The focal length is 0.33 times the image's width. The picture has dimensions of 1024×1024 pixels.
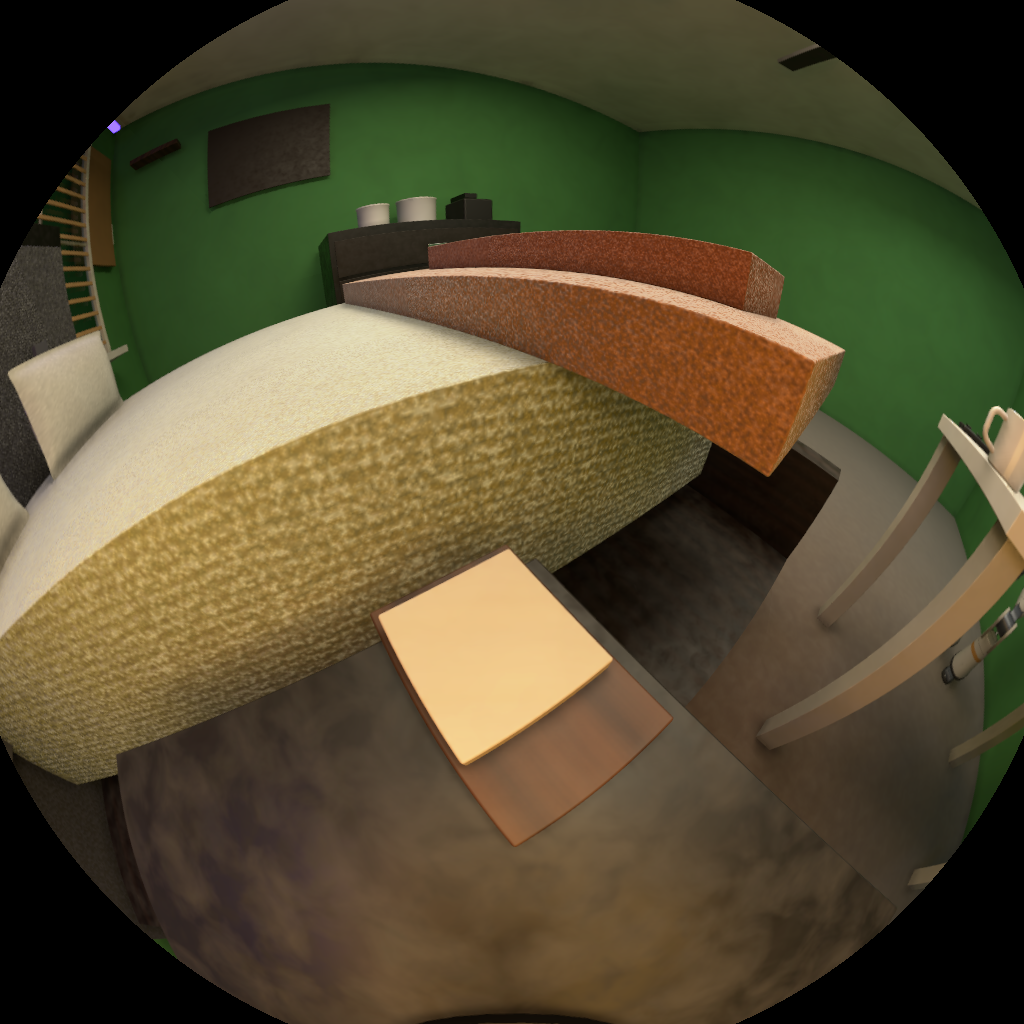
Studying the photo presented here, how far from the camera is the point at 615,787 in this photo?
13.9cm

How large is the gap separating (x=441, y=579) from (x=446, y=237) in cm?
213.6

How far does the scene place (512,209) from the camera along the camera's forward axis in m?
2.08

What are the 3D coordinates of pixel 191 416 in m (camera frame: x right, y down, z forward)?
(-0.406, -0.121, 0.276)

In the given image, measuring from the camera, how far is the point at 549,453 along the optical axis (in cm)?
37.9

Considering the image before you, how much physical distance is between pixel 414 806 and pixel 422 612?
124 millimetres

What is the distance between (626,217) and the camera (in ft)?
8.67

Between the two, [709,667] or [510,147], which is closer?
[709,667]

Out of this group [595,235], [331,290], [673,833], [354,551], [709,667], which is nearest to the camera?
[673,833]

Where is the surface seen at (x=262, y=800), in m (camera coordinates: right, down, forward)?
(-0.157, 0.181, 0.112)

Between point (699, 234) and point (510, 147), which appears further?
point (699, 234)

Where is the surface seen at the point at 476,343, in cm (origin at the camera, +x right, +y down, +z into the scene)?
(-4.1, -19.5, 35.6)

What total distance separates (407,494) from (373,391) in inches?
3.82

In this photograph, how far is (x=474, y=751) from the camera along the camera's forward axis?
0.14 m

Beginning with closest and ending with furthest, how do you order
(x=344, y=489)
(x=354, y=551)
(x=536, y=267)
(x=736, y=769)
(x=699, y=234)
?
(x=736, y=769), (x=344, y=489), (x=354, y=551), (x=536, y=267), (x=699, y=234)

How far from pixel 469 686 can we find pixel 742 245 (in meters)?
3.96

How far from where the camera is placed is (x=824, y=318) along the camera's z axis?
1.71 meters

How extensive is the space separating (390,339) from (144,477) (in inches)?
13.86

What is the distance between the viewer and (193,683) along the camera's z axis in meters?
0.23

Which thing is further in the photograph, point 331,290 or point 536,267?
point 331,290

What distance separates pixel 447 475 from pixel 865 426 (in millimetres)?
3673

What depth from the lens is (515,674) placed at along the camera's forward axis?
0.18 meters

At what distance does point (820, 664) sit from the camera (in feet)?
2.05
